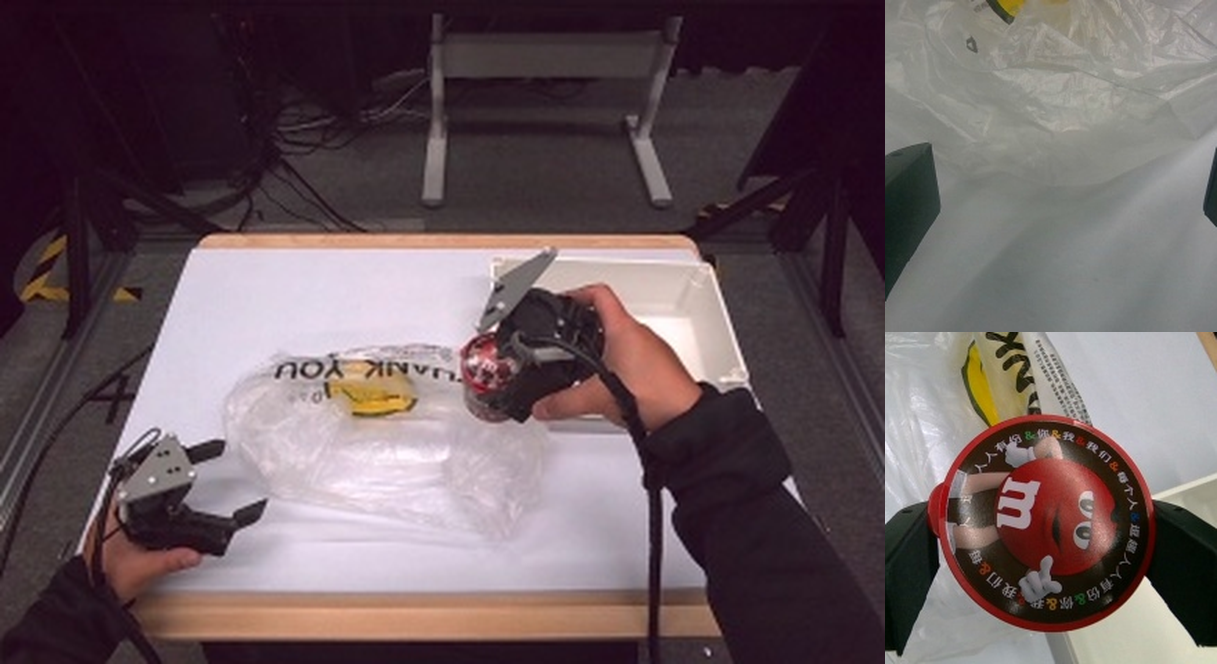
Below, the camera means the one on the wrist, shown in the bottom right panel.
what is distance of the round red candy container at (1046, 520) to the camera
roughly 8.4 centimetres
Quick one: the spot at pixel (1108, 502) nearer the lens than the spot at pixel (1046, 360)? True or false?
true
Camera distance of the spot at pixel (1090, 511)?
roughly 8.6 centimetres
Compute the depth of the spot at pixel (961, 650) in camera coordinates.
roughly 23.5 centimetres
Is the spot at pixel (1181, 612) at less than 20 centimetres from the camera? True or false?
true
Which one's nearer, the spot at pixel (938, 645) or the spot at pixel (950, 550)?
the spot at pixel (950, 550)
